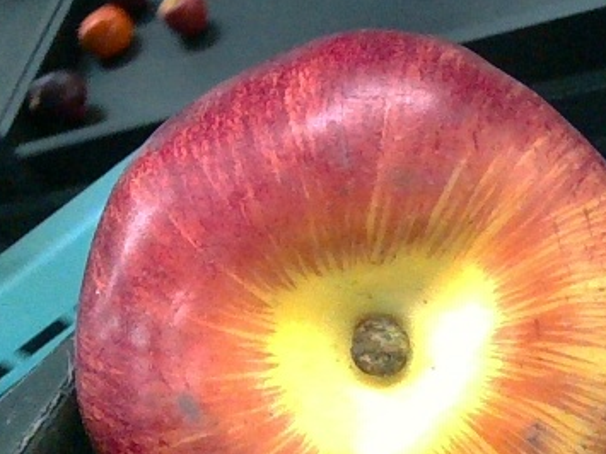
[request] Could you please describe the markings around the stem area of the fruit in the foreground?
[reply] Streaks radiating outwards
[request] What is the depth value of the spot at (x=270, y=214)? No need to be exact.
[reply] About 7 centimetres.
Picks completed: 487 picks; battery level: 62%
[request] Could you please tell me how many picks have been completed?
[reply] 487 picks have been completed.
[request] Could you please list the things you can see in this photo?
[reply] Large apple, smaller round fruits, dark surface, teal object
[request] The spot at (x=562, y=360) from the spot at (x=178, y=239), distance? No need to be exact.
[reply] About 4 centimetres.
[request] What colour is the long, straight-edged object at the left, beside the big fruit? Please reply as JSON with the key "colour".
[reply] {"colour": "teal"}
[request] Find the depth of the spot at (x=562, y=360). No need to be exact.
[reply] About 7 centimetres.
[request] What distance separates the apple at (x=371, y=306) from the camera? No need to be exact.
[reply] About 7 centimetres.
